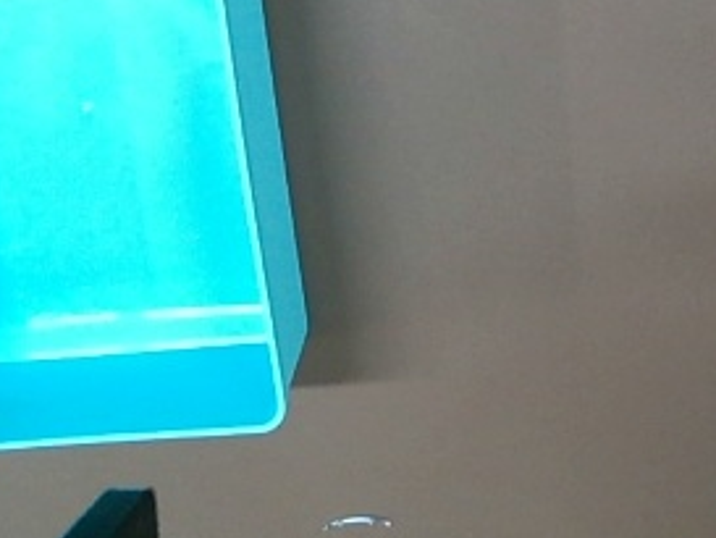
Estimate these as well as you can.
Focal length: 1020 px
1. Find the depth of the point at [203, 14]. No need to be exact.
23 in
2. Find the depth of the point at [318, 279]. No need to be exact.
25 in
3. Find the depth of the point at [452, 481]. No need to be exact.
26 in
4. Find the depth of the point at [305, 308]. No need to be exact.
25 in
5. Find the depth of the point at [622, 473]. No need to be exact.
25 in
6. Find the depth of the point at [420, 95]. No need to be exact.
23 in
